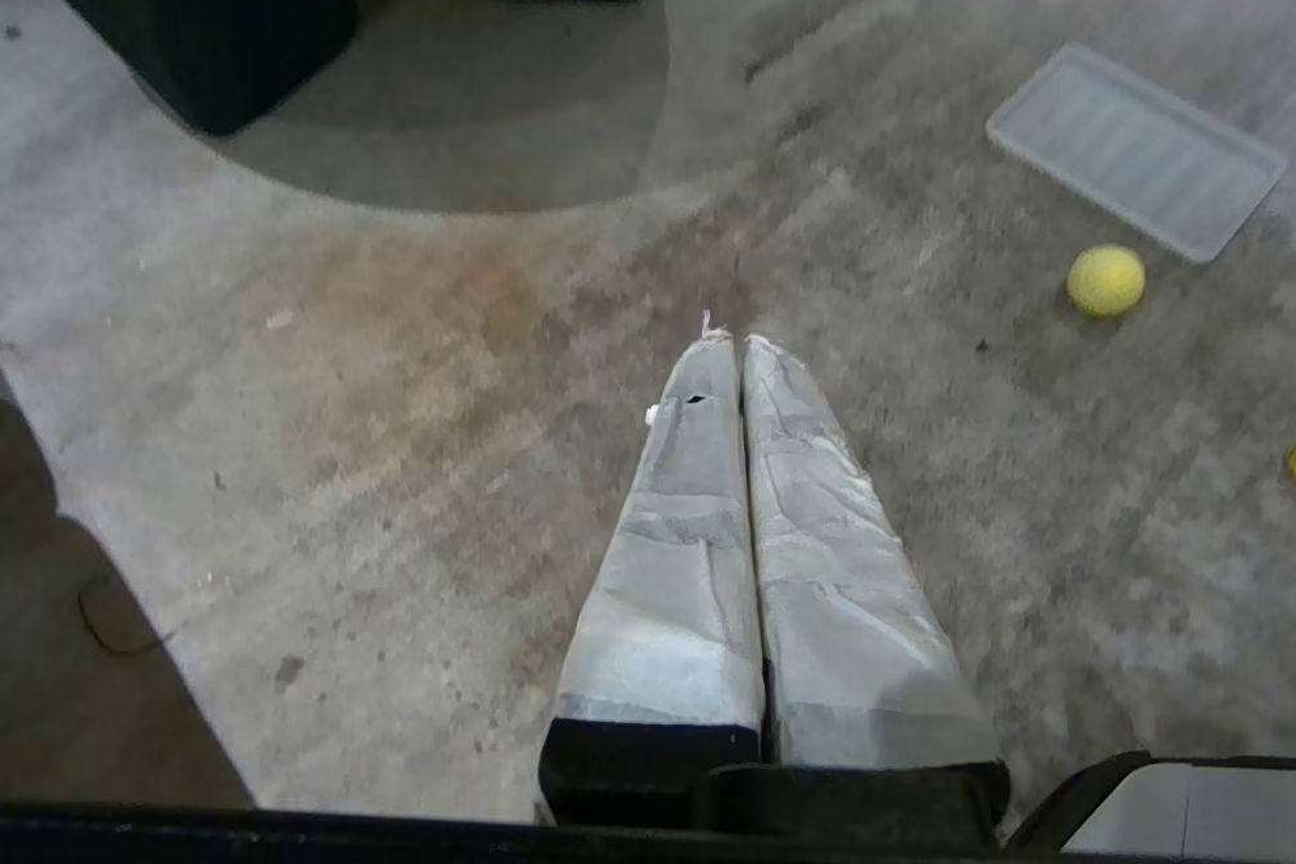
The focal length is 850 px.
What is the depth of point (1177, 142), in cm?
91.9
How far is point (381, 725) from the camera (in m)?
0.67
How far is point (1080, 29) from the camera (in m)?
1.01
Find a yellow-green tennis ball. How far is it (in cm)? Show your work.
Position in the image: (1104, 278)
Endpoints: (1106, 246), (1106, 316)
Size in the image = 316 - 246 = 70 px
Physical size: about 6.6 cm
Depth = focal length * physical size / size in the image = 850 * 6.6 / 70 = 80.1 cm
